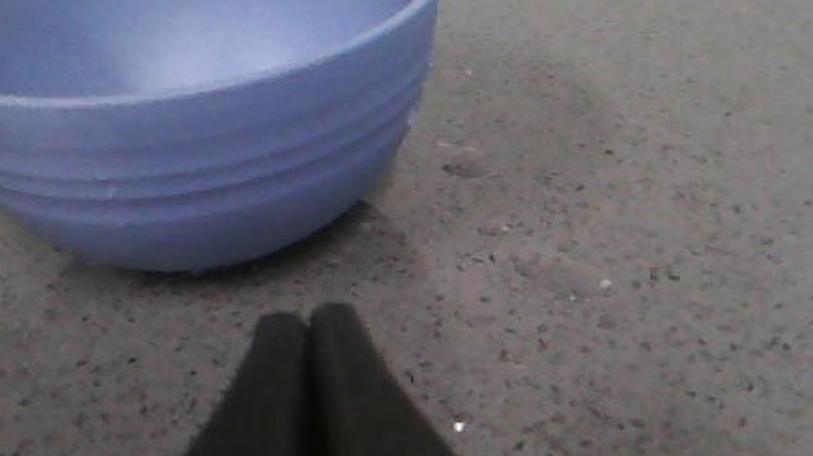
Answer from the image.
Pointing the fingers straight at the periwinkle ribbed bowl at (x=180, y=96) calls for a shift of 2.8 centimetres to the left and 0.8 centimetres up.
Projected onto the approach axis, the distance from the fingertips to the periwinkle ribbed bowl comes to 8.9 centimetres.
